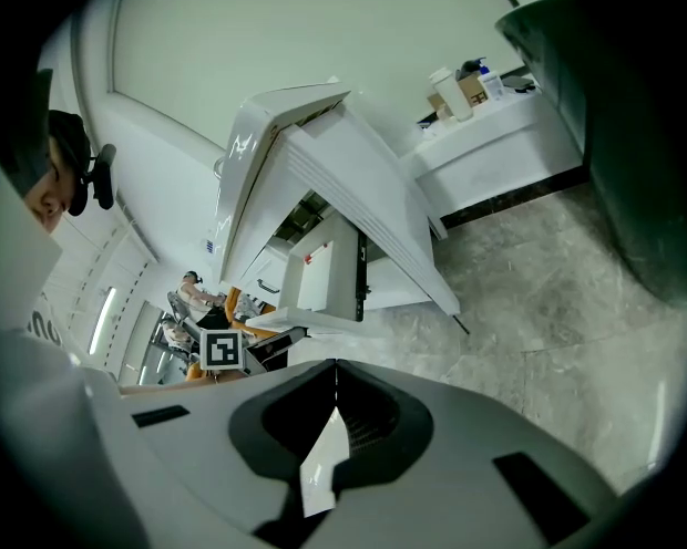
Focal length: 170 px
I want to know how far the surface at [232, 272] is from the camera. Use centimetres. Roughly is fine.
That's 69 centimetres.

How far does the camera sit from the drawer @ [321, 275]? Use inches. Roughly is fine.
I'd estimate 17 inches.

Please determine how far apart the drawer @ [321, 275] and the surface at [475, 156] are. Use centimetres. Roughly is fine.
69 centimetres or so.

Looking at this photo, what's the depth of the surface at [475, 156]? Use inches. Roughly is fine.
Depth: 18 inches.

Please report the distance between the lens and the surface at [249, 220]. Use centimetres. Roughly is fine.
It's 36 centimetres away.

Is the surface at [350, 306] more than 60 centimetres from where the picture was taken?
No.

